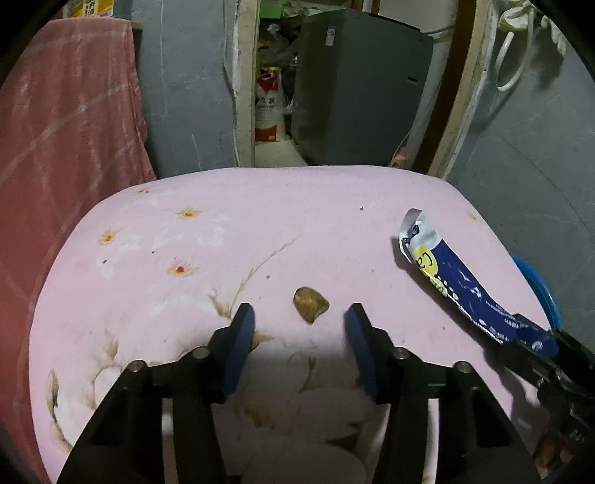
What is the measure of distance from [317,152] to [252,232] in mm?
994

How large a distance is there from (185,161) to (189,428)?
58.8 centimetres

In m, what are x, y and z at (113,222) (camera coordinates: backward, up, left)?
(-0.137, 0.023, 0.149)

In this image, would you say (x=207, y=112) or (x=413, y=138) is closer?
(x=207, y=112)

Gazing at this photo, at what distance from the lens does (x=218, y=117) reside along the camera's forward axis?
438 mm

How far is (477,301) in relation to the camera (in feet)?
0.39

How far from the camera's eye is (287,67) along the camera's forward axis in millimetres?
1073

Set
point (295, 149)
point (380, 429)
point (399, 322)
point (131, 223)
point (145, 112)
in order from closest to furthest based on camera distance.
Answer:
point (380, 429), point (399, 322), point (131, 223), point (145, 112), point (295, 149)

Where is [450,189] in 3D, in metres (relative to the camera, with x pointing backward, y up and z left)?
(-0.231, 0.076, -0.188)

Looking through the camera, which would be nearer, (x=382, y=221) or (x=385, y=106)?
(x=382, y=221)

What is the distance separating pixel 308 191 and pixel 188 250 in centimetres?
10.9

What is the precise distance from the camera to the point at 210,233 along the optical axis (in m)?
0.15

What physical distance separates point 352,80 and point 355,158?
1.342 feet

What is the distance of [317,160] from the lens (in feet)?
3.42

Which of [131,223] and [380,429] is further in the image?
[131,223]

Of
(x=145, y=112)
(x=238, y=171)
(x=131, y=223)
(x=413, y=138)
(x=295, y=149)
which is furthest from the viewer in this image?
(x=295, y=149)

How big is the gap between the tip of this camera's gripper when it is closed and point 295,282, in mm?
17

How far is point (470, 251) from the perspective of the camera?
16.1 centimetres

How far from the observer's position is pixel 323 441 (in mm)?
73

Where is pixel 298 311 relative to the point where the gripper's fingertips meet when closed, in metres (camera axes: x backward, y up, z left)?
(0.010, 0.002, 0.000)

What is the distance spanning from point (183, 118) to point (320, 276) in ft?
1.65

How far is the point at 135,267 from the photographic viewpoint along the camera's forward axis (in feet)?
0.39

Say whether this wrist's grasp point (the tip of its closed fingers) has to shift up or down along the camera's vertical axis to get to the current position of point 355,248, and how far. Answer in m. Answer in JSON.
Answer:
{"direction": "up", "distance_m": 0.036}

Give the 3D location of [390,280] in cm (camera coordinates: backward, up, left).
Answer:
(-13.9, -1.9, -5.9)

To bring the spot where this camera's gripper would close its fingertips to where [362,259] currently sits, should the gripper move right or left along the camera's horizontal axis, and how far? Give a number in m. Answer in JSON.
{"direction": "right", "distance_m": 0.042}

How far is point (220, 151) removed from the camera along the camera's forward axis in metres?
0.51

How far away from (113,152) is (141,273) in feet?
0.92
